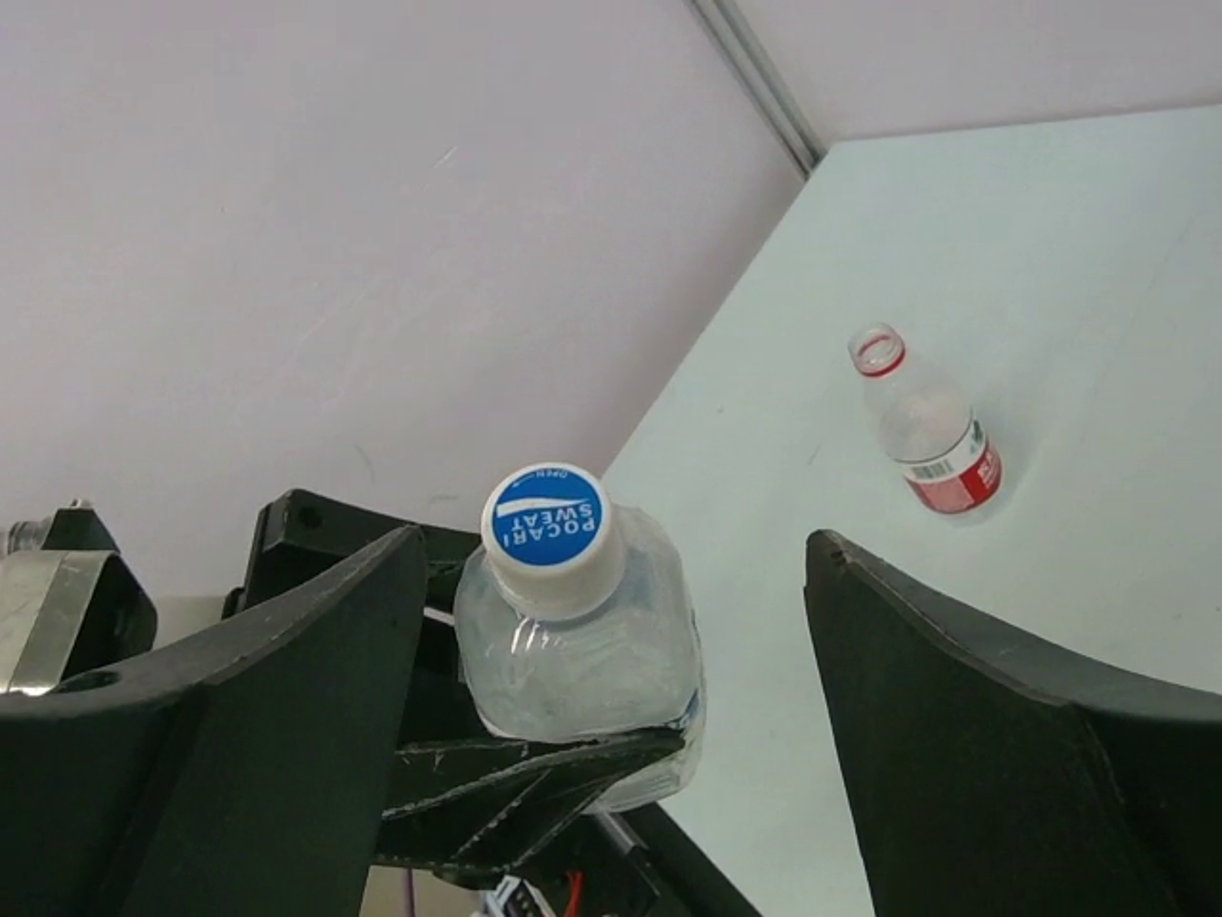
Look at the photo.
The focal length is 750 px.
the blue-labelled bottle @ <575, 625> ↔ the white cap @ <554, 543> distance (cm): 3.1
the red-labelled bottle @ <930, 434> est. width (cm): 5.9
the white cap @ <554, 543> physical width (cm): 2.8
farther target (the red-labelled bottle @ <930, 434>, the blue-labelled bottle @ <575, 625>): red-labelled bottle
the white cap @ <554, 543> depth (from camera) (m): 0.160
